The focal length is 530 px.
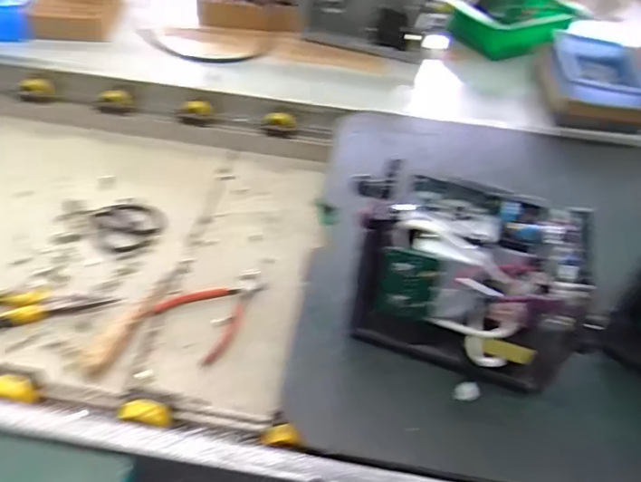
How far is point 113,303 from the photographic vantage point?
0.680m

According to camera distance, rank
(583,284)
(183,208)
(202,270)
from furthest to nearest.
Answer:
(183,208) > (202,270) > (583,284)

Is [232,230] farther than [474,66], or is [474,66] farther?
[474,66]

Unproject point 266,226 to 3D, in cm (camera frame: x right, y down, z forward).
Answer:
(-7.9, -2.2, 78.2)

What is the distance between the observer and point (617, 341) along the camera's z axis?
55.8 cm

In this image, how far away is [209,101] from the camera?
0.917m

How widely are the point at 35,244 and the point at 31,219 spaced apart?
0.046 m

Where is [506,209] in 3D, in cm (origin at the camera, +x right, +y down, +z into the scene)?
(17.6, -3.0, 50.6)

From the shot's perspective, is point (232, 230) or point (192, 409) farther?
point (232, 230)

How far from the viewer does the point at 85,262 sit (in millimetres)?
726

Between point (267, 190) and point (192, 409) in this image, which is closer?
point (192, 409)

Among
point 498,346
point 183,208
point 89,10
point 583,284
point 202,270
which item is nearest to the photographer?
point 583,284

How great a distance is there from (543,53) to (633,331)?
0.614 meters

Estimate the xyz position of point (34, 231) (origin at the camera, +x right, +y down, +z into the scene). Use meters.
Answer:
(-0.410, -0.014, 0.765)

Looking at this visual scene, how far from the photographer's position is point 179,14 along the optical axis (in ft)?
3.616

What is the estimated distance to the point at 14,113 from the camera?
0.926 m

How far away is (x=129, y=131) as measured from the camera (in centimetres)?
91.9

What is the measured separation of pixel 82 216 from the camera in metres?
0.785

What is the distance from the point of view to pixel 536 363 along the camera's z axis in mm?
523

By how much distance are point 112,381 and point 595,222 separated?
87.4 cm

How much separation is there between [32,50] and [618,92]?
1.079 metres

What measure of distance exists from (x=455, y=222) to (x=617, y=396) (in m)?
0.260

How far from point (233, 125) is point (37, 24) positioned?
540 mm
